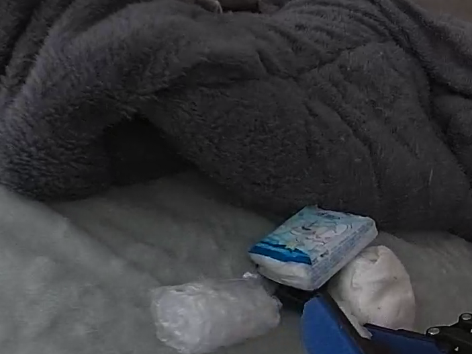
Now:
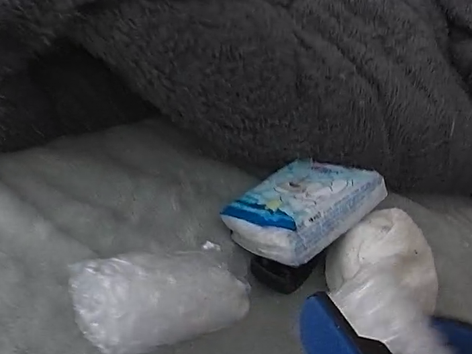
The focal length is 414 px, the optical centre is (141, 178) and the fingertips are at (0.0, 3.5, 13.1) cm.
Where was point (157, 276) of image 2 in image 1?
[222, 294]
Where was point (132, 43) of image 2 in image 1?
[192, 120]
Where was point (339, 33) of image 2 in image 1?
[339, 100]
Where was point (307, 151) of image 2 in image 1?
[313, 200]
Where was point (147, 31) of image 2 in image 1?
[204, 112]
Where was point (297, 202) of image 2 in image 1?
[310, 242]
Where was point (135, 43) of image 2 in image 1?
[194, 120]
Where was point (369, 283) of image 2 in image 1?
[360, 302]
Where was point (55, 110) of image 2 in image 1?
[113, 166]
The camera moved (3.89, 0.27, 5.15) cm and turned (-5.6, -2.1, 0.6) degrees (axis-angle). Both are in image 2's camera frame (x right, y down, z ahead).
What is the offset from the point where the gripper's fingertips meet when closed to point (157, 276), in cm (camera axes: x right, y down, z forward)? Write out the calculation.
Match in image 1: (222, 294)
Lens distortion: small
With the camera's turn undone = (222, 294) rotated by (5.6, 2.1, -0.6) degrees = (237, 251)
Disparity in x = 237 - 157 = 80 px
Pixels from centre = 237 - 141 = 96 px
Depth = (focal length · move right - pixels from centre · move ahead) / disparity = (414 · 3.89 - 96 · 5.15) / 80 = (1610.46 - 494.4) / 80 = 1116.06 / 80 = 14.0 cm
Right of the camera = (x - centre x) · depth / focal length = (157 - 141) · 14.0 / 414 = 0.5 cm
Down from the camera = (y - centre y) · depth / focal length = (276 - 178) · 14.0 / 414 = 3.3 cm
From the fingertips = (right, down, depth) - fingertips = (0.5, 3.3, 14.0) - (0.0, 3.5, 13.1) = (0.5, -0.2, 0.9) cm
Would closing now pinch that exact spot? maybe
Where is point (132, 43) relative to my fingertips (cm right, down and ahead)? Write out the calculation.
Match in image 1: (192, 120)
Lens distortion: small
With the camera's turn undone = (192, 120) rotated by (5.6, 2.1, -0.6) degrees = (208, 77)
Disparity in x = 208 - 132 = 76 px
Pixels from centre = 208 - 141 = 67 px
Depth = (focal length · move right - pixels from centre · move ahead) / disparity = (414 · 3.89 - 67 · 5.15) / 76 = (1610.46 - 345.05) / 76 = 1265.41 / 76 = 16.7 cm
Right of the camera ≈ -0.4 cm
Down from the camera ≈ -5.6 cm
From the fingertips = (right, down, depth) - fingertips = (-0.4, -5.6, 16.7) - (0.0, 3.5, 13.1) = (-0.4, -9.1, 3.6) cm
Would closing now pinch that exact spot? no
